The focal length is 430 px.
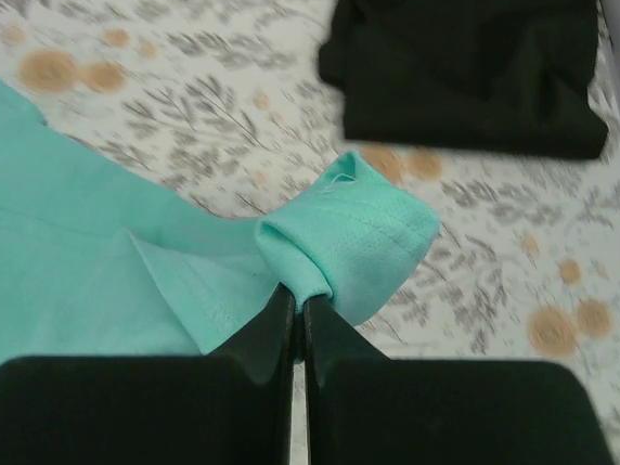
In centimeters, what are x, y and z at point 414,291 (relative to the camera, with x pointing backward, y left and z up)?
(-31.2, -7.6, -4.3)

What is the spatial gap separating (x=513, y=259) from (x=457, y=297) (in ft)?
0.20

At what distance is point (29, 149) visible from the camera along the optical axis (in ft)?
0.94

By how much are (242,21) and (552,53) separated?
266 mm

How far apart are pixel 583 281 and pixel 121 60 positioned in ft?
1.33

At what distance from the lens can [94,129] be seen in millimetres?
305

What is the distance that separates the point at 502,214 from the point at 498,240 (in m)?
0.02

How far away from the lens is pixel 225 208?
304 mm

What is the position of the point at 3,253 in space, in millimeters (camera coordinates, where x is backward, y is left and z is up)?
(-268, 197, -13)

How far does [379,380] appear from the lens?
0.107 feet

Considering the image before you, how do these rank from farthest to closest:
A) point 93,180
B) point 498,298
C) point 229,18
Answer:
1. point 229,18
2. point 498,298
3. point 93,180

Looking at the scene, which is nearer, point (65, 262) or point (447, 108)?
point (65, 262)

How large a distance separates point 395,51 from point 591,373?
287 millimetres

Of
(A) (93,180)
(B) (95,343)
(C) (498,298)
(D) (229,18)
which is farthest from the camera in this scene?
(D) (229,18)

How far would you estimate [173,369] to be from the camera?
1.30 inches

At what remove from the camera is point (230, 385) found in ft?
0.12

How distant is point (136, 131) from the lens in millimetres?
310

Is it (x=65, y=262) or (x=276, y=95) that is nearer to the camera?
(x=65, y=262)

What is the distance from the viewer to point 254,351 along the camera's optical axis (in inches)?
3.24

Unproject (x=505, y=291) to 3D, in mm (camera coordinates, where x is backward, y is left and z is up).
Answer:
(-325, -149, -45)

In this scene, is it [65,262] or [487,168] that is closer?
[65,262]

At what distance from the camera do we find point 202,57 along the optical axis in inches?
13.41

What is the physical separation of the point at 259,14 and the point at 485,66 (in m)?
0.20
